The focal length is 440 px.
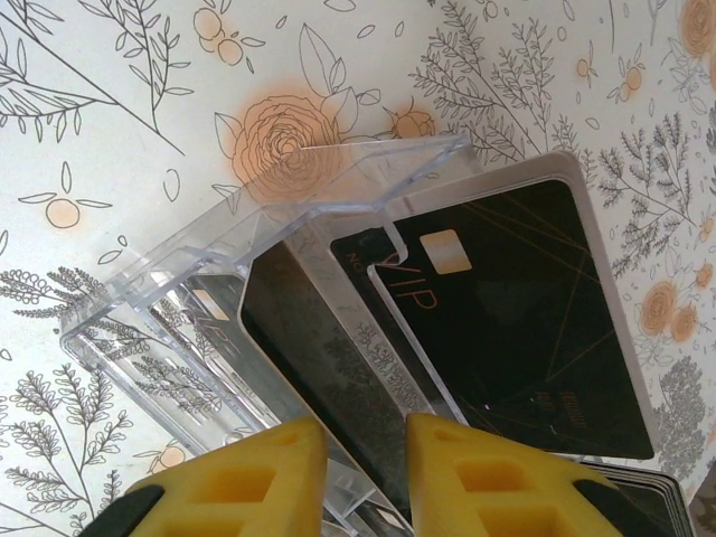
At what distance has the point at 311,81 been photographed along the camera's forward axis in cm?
16.3

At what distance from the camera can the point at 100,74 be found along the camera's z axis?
0.439ft

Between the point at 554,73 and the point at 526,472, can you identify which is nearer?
the point at 526,472

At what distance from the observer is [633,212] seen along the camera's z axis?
26.7cm

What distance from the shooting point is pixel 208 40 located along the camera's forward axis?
0.145 metres

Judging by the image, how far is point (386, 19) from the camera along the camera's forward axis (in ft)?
0.562

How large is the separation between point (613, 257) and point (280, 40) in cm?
22.9

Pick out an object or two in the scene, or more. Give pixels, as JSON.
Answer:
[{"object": "black cards", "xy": [503, 313]}, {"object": "clear plastic stand", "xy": [201, 302]}]

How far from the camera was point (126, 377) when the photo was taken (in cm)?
15.6

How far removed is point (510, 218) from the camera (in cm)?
8.3

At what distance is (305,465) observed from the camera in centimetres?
7.0

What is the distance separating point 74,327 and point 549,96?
9.04 inches

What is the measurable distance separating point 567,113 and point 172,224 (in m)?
0.199

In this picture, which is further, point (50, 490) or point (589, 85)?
point (589, 85)

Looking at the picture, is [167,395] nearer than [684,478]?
Yes

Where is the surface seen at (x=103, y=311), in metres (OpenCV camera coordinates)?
(-0.088, 0.015, 0.148)

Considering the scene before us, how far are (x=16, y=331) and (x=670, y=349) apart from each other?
39.0cm

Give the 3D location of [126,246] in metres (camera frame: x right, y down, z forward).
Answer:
(-0.080, -0.007, 0.147)
